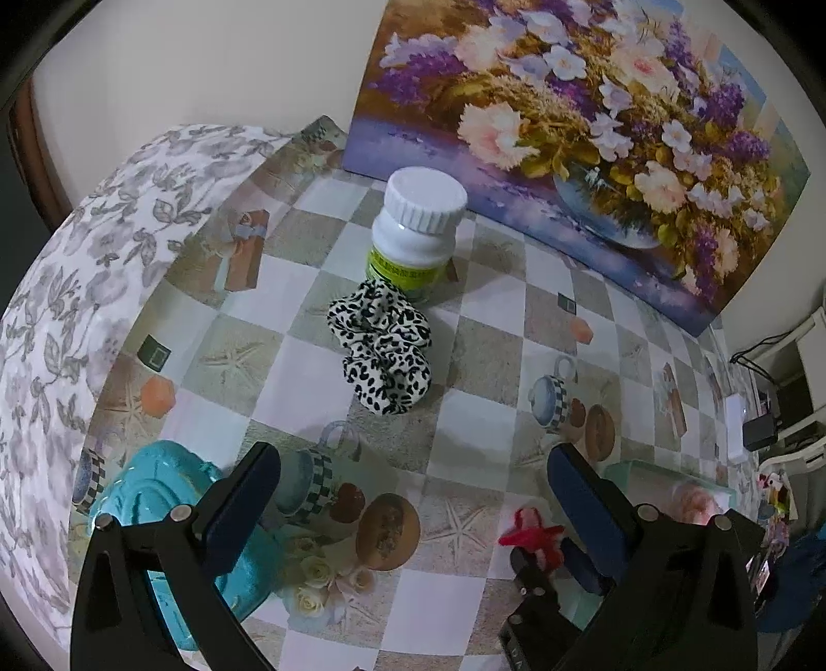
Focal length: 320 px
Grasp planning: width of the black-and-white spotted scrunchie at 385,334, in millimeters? It's about 57 mm across.
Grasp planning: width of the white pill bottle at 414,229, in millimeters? It's about 55 mm across.
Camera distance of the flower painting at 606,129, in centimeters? Looks like 21.7 cm.
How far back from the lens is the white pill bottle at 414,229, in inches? About 7.0 in.
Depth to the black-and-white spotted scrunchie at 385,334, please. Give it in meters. 0.213 m or so.
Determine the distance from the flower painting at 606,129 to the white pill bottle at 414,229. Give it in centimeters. Approximately 25.8 cm.
